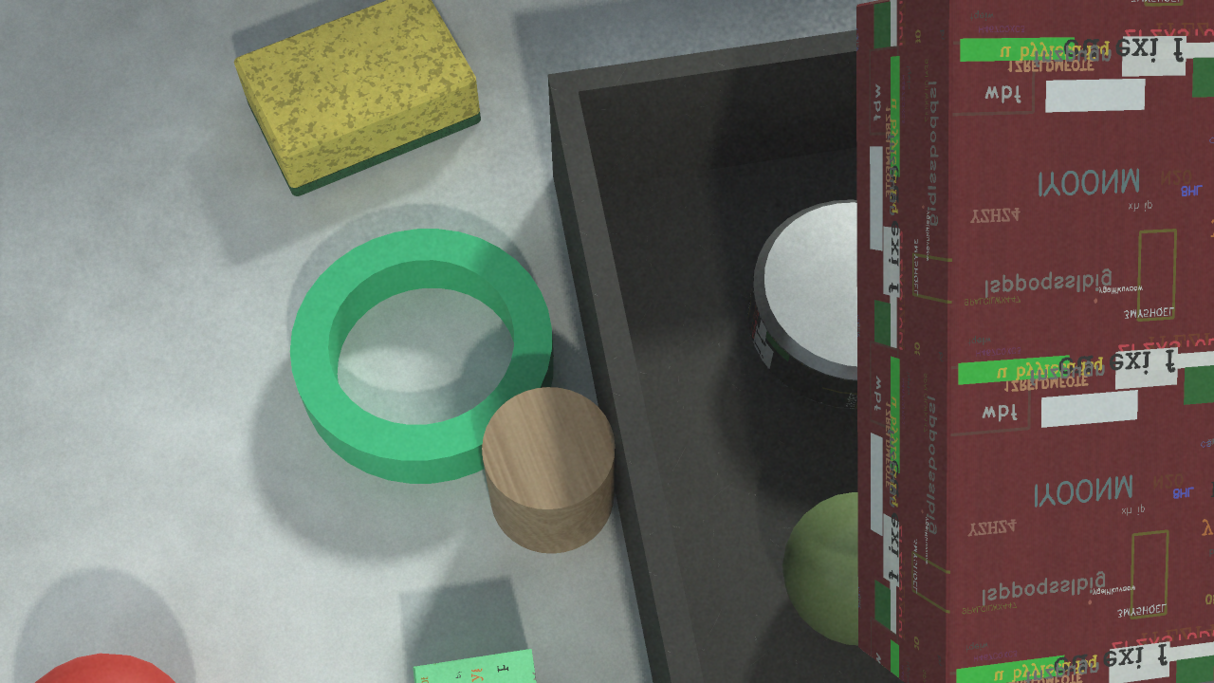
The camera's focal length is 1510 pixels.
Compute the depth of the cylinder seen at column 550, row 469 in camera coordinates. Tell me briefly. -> Estimated at 57 cm.
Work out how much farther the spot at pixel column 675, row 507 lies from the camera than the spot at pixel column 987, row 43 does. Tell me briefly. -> Close to 21 cm.
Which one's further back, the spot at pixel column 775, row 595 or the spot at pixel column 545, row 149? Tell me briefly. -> The more distant is the spot at pixel column 545, row 149.
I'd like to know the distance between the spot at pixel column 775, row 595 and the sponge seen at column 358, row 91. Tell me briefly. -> That's roughly 28 cm.
